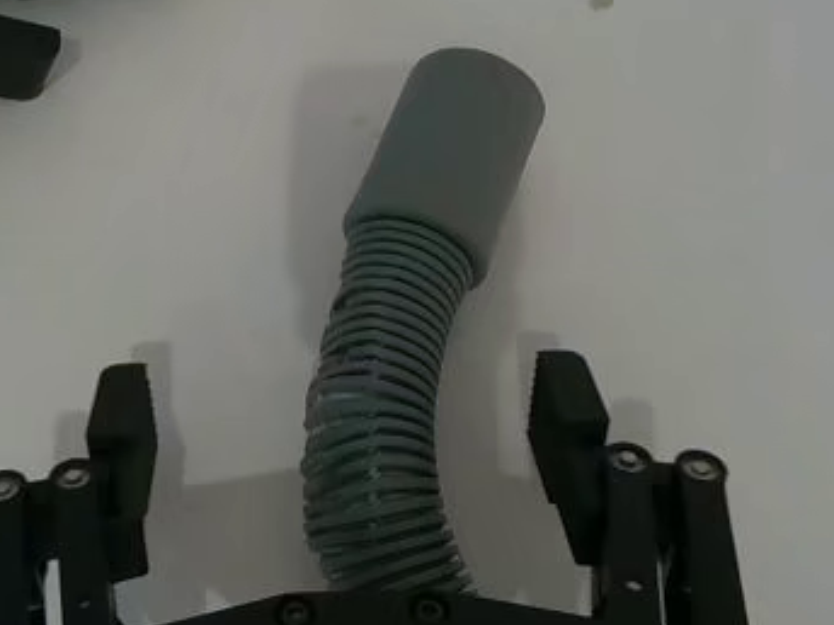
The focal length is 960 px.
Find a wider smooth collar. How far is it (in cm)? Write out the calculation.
Position in the image: (461, 156)
Endpoints: (383, 131), (517, 181)
Size in pixels = sqrt((517 - 383)^2 + (181 - 131)^2) = 143 px
True size ≈ 2.4 cm
Depth = focal length * true size / size in pixels = 960 * 2.4 / 143 = 16.1 cm
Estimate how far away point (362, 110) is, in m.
0.182
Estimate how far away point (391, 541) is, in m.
0.148
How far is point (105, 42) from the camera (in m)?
0.194
